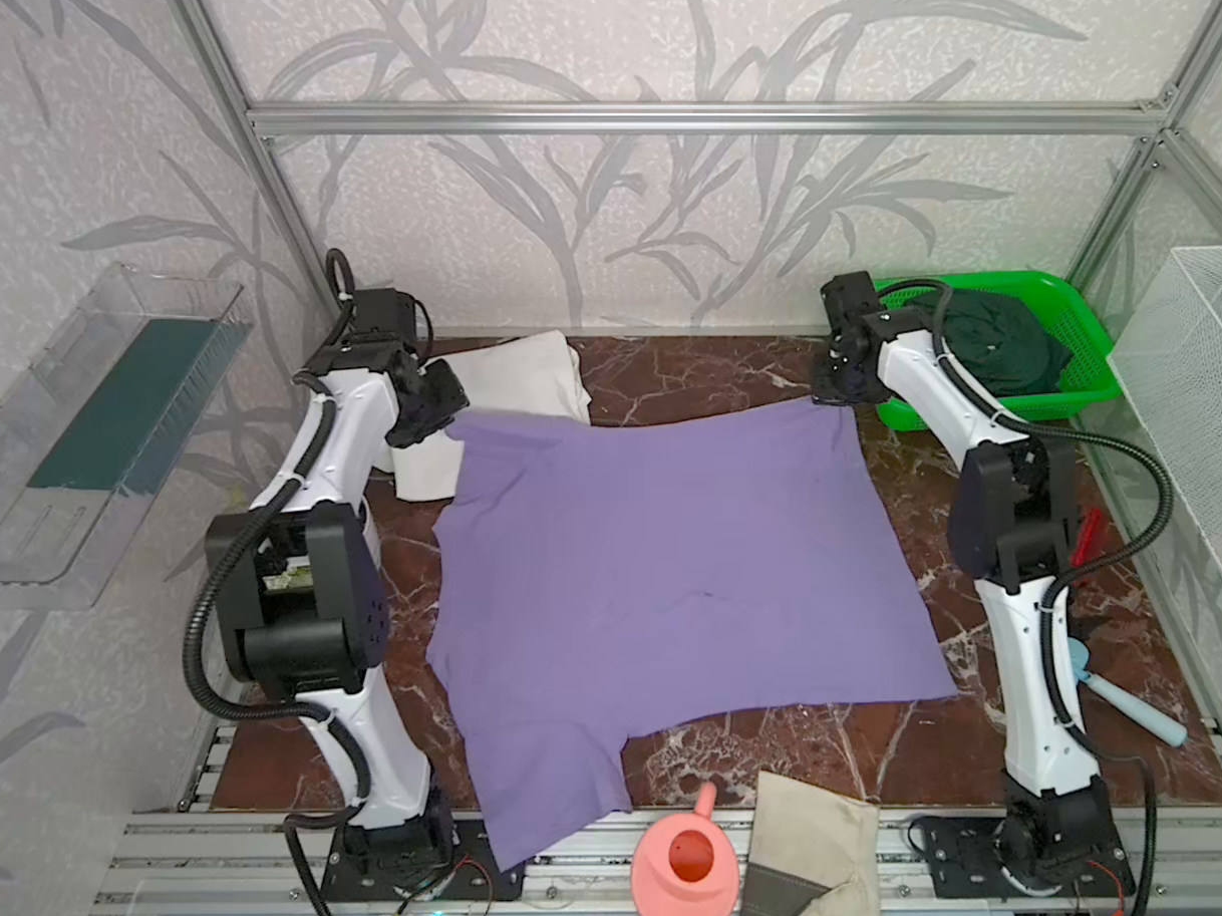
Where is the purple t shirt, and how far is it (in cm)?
(589, 596), 92.3 cm
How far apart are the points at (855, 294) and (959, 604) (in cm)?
41.5
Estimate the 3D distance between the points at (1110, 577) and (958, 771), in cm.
34.8
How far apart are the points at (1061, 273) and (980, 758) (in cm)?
77.8
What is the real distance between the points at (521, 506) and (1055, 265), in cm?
92.8
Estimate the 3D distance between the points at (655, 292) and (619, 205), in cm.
17.6
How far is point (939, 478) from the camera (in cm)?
106.5
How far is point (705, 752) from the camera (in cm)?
82.1
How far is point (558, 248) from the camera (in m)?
1.16
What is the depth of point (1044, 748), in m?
0.65
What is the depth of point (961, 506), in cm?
65.8
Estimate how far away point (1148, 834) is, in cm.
74.3
